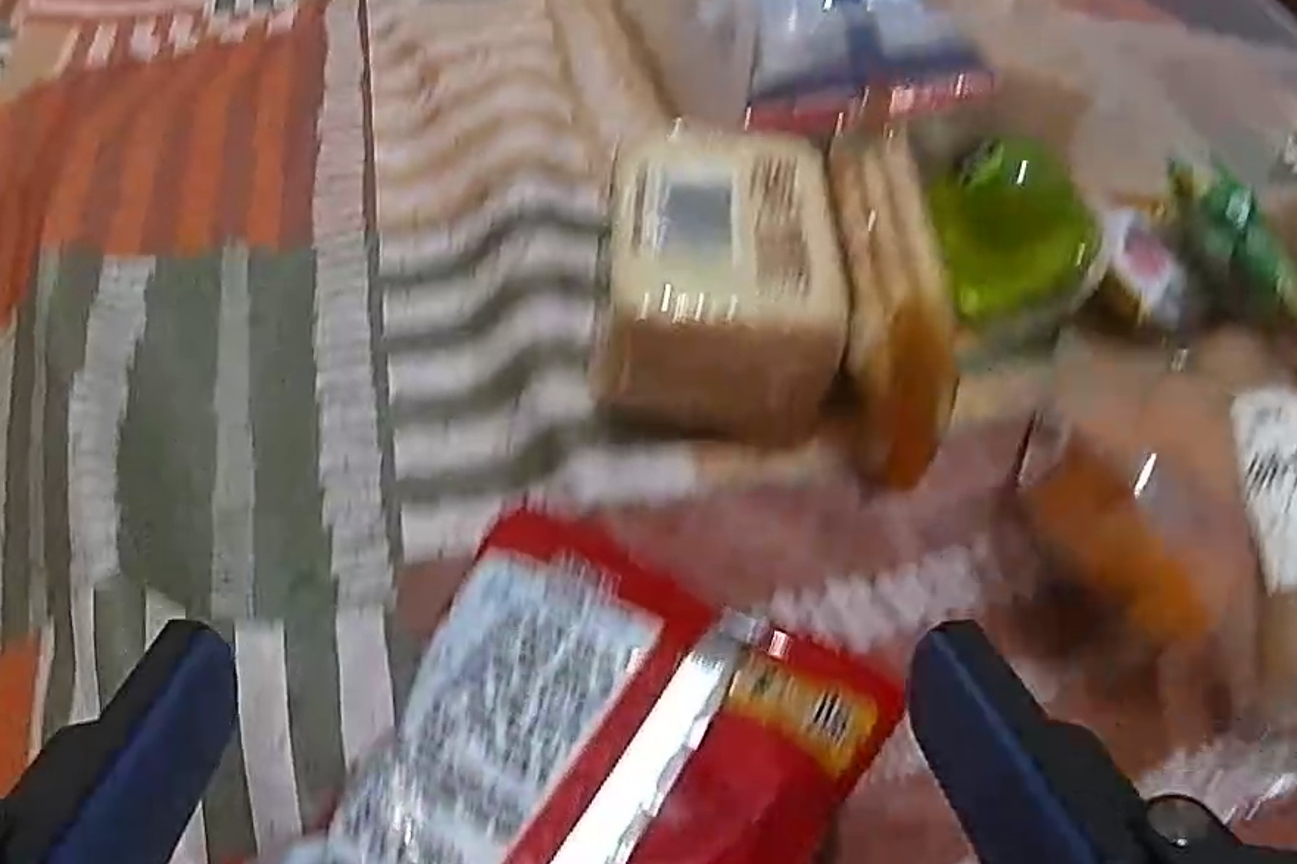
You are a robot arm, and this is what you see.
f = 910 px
**Question:** Suppose a depth-based mist overlay is applied to the picture. Which of the red packet at [576, 830] or the yellow cracker pack at [723, 271] would be hidden less by the mist? Answer in JSON.
**Answer:** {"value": "the red packet"}

**Question:** Would the yellow cracker pack at [723, 271] need a longer hook than the red packet at [576, 830] to pull it in to the camera? Answer in JSON.
**Answer:** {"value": "yes"}

**Question:** Treated as a south-up map, would the red packet at [576, 830] lie to the north of the yellow cracker pack at [723, 271]? Answer in JSON.
**Answer:** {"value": "yes"}

